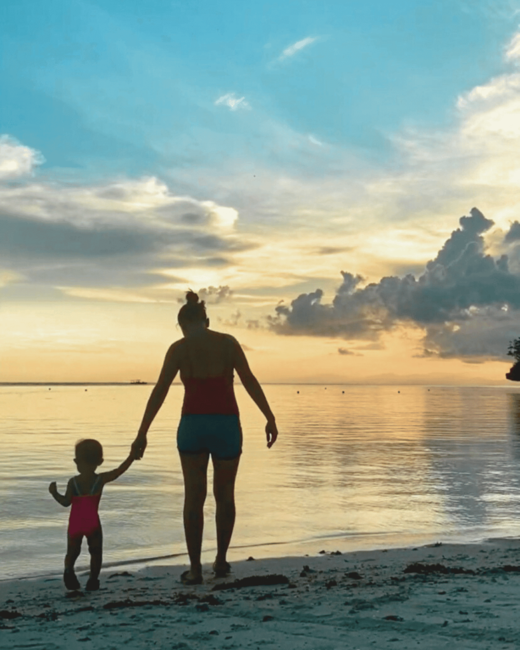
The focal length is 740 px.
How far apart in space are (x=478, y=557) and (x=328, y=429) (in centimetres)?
2485

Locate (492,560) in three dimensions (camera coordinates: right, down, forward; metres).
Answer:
(2.27, 2.31, 7.27)

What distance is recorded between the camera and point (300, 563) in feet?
25.3

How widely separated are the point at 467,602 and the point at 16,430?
1107 inches

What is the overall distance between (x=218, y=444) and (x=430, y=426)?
30.3m

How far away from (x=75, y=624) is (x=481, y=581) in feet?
10.3

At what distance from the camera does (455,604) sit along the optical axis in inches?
199

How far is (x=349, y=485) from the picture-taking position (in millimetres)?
14438

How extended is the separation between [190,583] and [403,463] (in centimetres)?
1306

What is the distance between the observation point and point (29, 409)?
180ft

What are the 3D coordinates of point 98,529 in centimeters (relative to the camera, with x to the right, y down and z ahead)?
(-134, 170, 617)

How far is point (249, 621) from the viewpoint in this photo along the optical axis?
15.5 feet

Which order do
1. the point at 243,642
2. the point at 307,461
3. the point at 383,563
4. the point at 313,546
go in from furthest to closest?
the point at 307,461 → the point at 313,546 → the point at 383,563 → the point at 243,642

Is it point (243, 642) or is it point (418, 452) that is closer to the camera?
point (243, 642)

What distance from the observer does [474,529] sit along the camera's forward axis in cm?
1007

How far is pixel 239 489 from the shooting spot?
13.9 meters

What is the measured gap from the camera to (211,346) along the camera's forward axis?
649cm

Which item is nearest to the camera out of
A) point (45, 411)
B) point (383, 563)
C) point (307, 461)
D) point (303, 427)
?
point (383, 563)

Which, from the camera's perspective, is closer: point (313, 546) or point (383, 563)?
point (383, 563)

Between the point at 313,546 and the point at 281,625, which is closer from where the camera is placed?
the point at 281,625

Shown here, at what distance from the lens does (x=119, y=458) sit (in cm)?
1936

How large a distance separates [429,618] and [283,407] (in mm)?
56803

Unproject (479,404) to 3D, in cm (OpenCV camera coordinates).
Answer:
(2243, 809, 7612)
